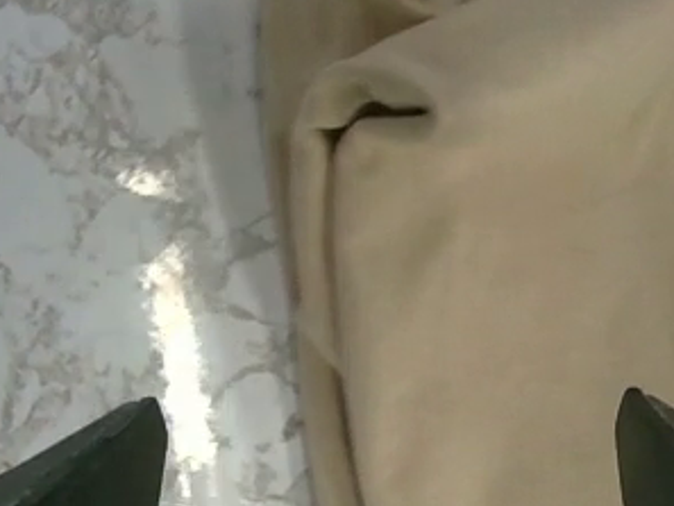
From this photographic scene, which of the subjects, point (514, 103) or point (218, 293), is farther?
point (218, 293)

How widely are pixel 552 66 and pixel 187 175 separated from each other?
0.290 ft

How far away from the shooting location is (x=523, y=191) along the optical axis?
23.7 cm

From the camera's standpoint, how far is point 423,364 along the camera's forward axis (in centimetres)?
23.1

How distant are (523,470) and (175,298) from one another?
11.6 centimetres

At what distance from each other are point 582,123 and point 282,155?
7.6 centimetres

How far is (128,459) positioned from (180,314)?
9.3cm

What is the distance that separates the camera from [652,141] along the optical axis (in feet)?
0.86

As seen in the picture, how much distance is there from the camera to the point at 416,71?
0.577 feet

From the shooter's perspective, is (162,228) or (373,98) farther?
(162,228)

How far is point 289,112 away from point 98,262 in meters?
0.06

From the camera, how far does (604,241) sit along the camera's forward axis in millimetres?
261

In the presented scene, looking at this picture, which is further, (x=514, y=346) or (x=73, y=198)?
(x=514, y=346)

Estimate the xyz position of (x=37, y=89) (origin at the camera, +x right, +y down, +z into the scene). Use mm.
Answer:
(-64, -35, 197)

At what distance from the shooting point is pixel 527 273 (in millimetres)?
245

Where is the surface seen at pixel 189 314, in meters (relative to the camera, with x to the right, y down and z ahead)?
(-0.036, 0.015, 0.223)

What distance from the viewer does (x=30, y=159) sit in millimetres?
198

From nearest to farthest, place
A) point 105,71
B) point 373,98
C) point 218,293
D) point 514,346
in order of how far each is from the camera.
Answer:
point 373,98, point 105,71, point 218,293, point 514,346

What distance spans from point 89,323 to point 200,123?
0.05 metres

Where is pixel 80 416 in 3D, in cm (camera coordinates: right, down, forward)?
(-6.1, 3.9, 21.4)

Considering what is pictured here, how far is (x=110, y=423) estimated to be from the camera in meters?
0.13

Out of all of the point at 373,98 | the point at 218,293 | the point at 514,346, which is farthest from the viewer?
the point at 514,346

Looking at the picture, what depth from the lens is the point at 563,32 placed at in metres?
0.20
